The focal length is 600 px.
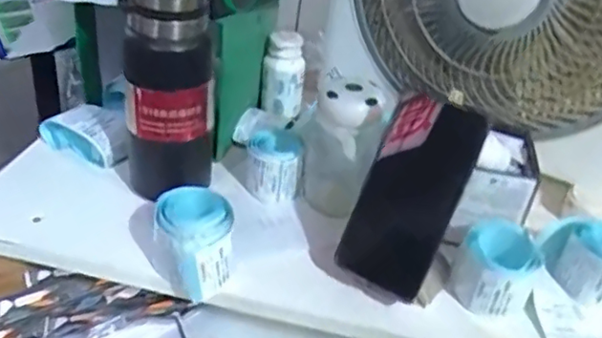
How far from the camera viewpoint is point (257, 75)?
70.2 cm

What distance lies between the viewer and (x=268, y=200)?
0.604 metres

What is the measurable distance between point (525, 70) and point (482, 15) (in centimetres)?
6.9

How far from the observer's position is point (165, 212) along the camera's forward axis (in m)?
0.509

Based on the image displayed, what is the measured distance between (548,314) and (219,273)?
0.277 metres

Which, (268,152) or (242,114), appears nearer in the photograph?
(268,152)

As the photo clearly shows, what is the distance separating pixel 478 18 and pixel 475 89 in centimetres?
7.4

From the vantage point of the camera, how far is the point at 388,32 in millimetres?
661

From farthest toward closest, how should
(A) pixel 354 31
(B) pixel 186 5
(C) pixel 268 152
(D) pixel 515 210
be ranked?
(A) pixel 354 31 > (C) pixel 268 152 > (D) pixel 515 210 > (B) pixel 186 5

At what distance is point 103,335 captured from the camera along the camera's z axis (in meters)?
0.530

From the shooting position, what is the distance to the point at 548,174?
63.3 cm

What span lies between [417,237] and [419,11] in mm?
261

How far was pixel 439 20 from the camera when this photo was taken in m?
0.627

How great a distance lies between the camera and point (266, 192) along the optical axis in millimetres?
601

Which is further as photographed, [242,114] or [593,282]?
[242,114]

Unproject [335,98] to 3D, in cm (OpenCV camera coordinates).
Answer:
(3.1, -6.3, 53.2)

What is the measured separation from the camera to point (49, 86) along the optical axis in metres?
1.468

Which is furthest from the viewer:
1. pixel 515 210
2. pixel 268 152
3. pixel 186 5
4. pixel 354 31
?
pixel 354 31

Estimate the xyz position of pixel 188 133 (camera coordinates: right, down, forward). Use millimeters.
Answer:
(-105, -33, 557)

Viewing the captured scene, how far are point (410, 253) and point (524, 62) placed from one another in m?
0.241

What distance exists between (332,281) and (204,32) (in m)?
0.250

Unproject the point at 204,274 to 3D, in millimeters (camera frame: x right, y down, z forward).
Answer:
(-78, 85, 481)
